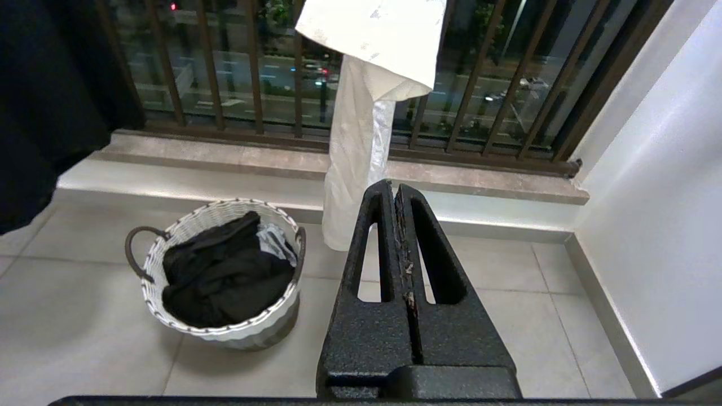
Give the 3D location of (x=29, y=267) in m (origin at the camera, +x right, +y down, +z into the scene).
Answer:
(-1.053, 0.191, 1.130)

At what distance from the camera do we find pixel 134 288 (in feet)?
3.673

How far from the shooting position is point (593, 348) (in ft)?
3.748

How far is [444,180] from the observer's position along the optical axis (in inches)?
47.65

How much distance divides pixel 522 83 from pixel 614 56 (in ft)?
0.809

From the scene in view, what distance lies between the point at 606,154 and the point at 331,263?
95.7 centimetres

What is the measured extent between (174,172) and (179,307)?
57.7 cm

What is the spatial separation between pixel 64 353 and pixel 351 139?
1.073 metres

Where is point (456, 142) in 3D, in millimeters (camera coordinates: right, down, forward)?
(319, -220, 1261)

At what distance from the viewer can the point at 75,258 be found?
45.84 inches

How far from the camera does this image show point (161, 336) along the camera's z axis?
1.032 m

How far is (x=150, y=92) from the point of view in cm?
111.5

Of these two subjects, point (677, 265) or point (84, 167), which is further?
point (84, 167)

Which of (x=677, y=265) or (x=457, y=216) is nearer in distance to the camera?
(x=677, y=265)

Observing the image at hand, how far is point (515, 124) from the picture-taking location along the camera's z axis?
121.4cm

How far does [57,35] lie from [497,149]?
1185 millimetres

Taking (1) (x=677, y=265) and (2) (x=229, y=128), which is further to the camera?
(2) (x=229, y=128)

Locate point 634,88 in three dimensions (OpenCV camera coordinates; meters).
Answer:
(0.769, -0.336, 1.028)

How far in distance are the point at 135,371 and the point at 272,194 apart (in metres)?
0.648

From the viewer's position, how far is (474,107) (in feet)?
3.825

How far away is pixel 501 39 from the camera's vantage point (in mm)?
1009
